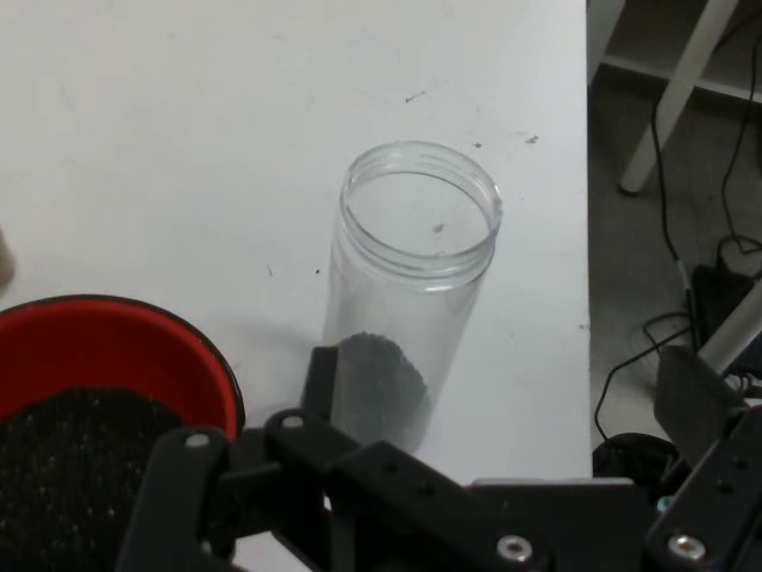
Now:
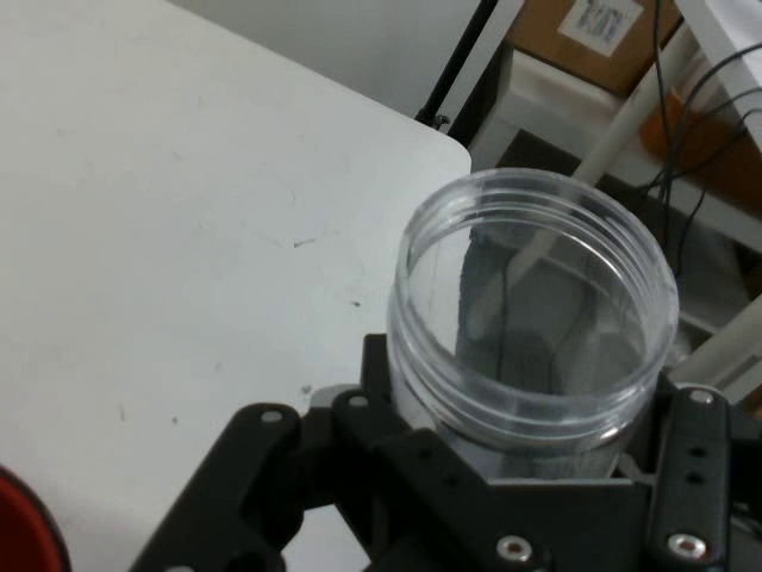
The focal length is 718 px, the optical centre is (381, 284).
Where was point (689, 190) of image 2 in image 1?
out of view
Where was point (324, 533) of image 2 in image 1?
[473, 353]
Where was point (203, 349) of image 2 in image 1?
[332, 208]
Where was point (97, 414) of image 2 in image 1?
[247, 274]
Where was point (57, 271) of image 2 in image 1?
[191, 159]
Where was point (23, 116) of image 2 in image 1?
[136, 31]
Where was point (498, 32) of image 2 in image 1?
out of view
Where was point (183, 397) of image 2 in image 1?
[321, 251]
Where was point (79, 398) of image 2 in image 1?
[229, 263]
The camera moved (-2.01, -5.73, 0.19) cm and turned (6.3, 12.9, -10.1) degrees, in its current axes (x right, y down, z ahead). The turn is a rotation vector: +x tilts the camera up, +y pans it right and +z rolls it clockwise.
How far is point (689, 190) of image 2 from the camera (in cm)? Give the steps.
Match in image 1: out of view, so can't triangulate
Depth by eye ≈ 116.0 cm
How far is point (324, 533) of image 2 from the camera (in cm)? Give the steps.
Match in image 1: (473, 353)
Lens distortion: small
Corrected for the turn = (473, 353) rotated by (-6.3, -12.9, 10.1) degrees = (291, 435)
Parallax in y = 435 - 533 = -98 px
Pixels from centre = 435 - 284 = 151 px
Depth = (focal length * move down - pixels from centre * move ahead) / parallax = (718 * (-5.73) - 151 * 0.19) / (-98) = (-4114.14 - 28.69) / (-98) = -4142.83 / (-98) = 42.3 cm
